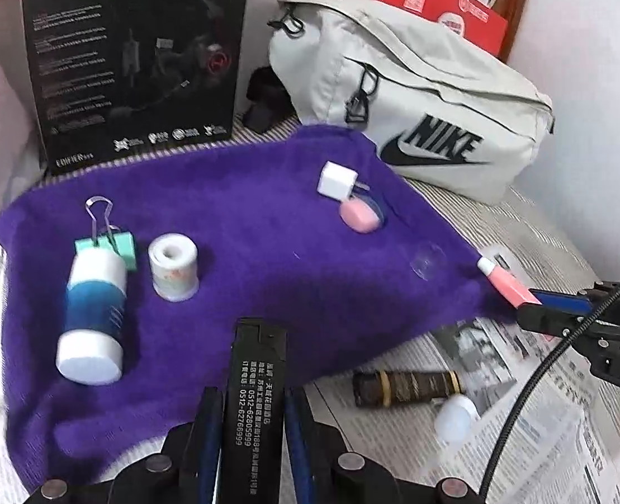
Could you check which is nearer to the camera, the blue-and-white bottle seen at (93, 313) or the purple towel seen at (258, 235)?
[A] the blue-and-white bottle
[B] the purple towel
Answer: [A] the blue-and-white bottle
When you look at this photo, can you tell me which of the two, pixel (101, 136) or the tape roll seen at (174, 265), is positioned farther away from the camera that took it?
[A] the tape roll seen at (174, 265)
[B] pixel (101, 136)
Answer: [B] pixel (101, 136)
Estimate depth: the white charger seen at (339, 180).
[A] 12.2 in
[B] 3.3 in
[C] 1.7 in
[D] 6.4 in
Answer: [A] 12.2 in
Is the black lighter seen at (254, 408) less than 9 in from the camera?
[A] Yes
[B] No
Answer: [A] Yes
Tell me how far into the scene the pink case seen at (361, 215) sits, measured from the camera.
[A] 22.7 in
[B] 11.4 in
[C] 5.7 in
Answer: [B] 11.4 in
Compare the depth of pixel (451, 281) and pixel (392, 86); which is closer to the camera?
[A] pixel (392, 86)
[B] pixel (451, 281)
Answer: [B] pixel (451, 281)
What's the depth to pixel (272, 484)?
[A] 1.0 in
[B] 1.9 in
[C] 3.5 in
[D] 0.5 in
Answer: [C] 3.5 in
